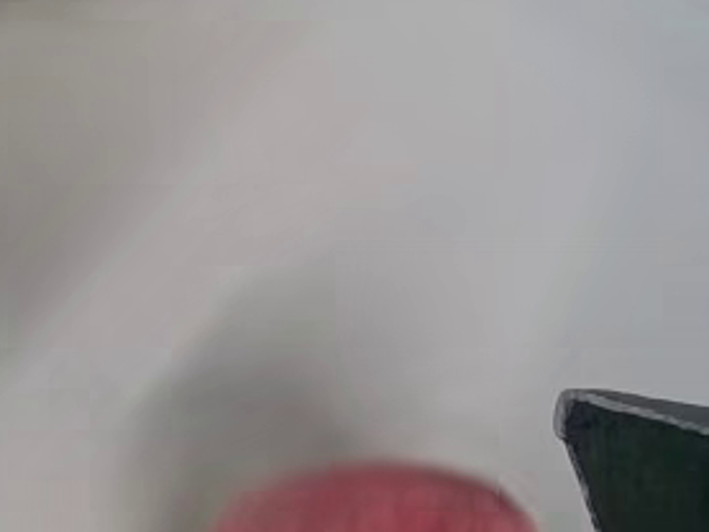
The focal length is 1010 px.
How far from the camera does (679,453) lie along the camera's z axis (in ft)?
0.294

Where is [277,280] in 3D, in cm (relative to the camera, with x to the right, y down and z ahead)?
(-1.7, 0.3, 21.8)

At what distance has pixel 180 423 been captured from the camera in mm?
195

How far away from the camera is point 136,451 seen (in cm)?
18.9

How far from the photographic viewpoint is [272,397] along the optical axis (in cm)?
20.5

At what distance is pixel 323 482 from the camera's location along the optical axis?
0.159m

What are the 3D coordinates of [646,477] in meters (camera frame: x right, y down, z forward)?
(0.025, 0.019, 0.094)

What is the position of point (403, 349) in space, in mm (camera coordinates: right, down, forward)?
(10, 18, 221)

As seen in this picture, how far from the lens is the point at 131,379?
19.5 cm

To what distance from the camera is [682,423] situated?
90 millimetres

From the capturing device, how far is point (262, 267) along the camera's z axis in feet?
0.714

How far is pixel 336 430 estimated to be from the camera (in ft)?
0.676
